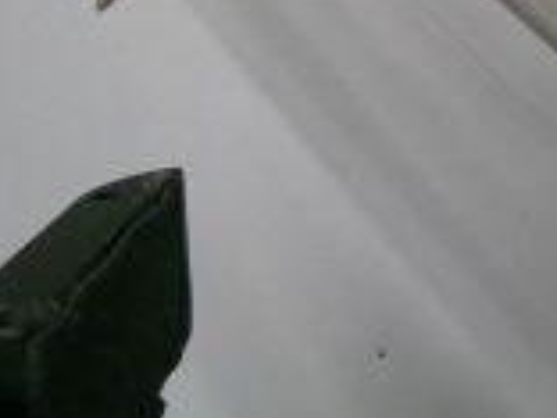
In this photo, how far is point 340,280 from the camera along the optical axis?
170 mm

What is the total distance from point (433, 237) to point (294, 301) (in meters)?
0.033

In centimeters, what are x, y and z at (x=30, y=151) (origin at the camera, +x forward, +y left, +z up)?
(20.3, 6.0, 1.5)

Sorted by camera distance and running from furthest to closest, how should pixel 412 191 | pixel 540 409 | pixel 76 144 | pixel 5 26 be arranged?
pixel 5 26, pixel 76 144, pixel 412 191, pixel 540 409

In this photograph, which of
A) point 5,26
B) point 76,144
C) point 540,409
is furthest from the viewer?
point 5,26

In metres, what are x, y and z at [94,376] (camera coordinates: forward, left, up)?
(0.075, 0.016, -0.015)

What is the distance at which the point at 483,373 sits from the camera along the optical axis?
0.155 metres

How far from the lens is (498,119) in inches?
7.05

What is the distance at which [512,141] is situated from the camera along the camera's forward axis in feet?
0.577

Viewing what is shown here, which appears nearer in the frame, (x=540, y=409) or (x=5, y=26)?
(x=540, y=409)

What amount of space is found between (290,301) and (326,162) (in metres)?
0.035

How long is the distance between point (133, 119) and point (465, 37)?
0.283 ft

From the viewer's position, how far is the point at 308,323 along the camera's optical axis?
0.168m

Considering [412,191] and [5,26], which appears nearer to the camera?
[412,191]

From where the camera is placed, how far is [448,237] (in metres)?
0.169

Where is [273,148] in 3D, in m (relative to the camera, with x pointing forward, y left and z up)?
(0.189, 0.001, 0.015)

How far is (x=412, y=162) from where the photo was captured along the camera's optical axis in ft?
0.587

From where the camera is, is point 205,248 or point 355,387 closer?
point 355,387

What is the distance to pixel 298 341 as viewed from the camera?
16.7 centimetres

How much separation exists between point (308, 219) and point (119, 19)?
3.27 inches

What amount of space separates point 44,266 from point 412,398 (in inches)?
3.90

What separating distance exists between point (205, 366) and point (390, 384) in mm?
39

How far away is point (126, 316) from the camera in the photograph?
8.1 centimetres
